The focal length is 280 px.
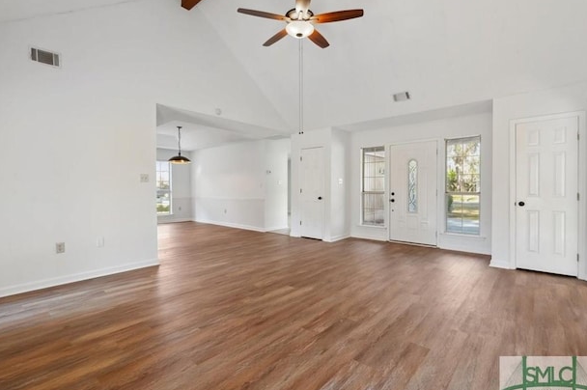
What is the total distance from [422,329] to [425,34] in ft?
12.5

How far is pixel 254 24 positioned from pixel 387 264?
15.0ft

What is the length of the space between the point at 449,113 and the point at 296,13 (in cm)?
352

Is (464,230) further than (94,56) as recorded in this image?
Yes

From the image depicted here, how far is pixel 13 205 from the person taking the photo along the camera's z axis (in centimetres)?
332

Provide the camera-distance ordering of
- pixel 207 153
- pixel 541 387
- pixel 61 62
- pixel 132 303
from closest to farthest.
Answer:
pixel 541 387, pixel 132 303, pixel 61 62, pixel 207 153

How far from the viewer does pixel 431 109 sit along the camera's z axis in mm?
4953

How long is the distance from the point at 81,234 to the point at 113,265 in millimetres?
637

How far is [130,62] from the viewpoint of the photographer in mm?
4194

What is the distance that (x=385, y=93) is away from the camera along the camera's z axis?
5.10 m

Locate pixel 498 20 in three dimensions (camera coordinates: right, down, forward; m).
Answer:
(2.57, -2.19, 3.55)

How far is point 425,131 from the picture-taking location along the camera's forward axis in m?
5.86

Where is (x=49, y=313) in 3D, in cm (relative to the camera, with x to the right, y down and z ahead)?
(-248, 120, 283)

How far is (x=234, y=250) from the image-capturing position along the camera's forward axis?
568 cm

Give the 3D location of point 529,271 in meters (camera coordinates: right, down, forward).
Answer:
(3.46, 1.13, 4.19)

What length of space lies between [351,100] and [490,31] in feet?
7.79

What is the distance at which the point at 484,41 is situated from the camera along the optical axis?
12.5 ft

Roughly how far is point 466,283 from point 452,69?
10.2ft

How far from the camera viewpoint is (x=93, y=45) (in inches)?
151

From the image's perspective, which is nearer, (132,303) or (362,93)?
(132,303)

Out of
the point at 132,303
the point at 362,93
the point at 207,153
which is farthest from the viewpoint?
the point at 207,153

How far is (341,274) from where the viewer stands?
4.03 m
